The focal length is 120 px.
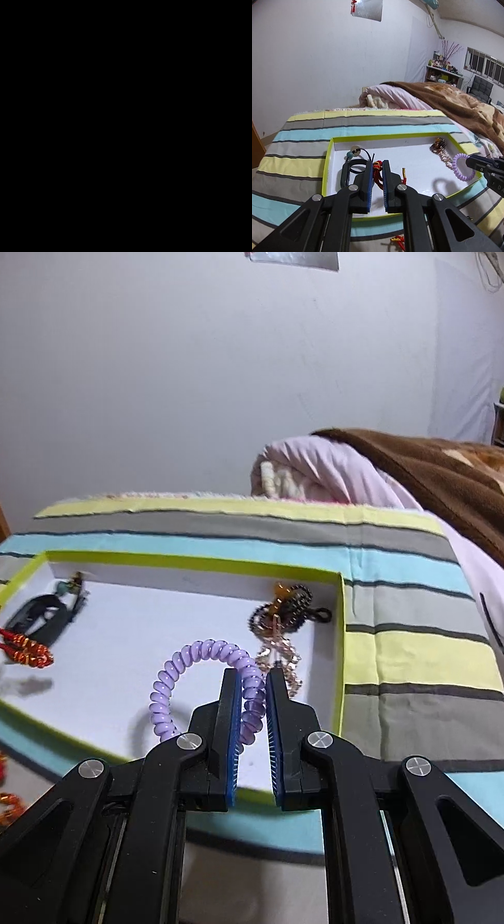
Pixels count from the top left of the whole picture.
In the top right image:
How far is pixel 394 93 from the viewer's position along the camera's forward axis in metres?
0.609

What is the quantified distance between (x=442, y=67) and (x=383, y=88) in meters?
2.134

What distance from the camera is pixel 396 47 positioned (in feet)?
4.521

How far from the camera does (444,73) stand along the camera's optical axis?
1.992m

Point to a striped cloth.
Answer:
(359, 122)

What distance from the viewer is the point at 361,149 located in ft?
0.780

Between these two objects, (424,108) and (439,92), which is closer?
(424,108)

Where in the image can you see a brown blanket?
(465, 108)

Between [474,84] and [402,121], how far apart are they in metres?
2.388

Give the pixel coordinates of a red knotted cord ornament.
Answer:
(377, 174)

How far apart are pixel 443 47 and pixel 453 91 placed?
1.741m

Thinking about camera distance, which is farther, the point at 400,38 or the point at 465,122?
the point at 400,38

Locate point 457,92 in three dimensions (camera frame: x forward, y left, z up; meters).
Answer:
(1.060, -0.866, 0.381)

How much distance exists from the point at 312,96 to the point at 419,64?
1.836m

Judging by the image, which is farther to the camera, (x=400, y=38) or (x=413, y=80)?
(x=413, y=80)

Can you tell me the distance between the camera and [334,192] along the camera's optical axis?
6.03 inches

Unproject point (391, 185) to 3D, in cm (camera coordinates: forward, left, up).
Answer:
(7.3, -1.0, -4.0)

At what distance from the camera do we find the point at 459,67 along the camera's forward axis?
184.9 cm

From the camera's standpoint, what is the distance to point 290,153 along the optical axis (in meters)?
0.203

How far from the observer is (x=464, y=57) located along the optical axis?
1.683m
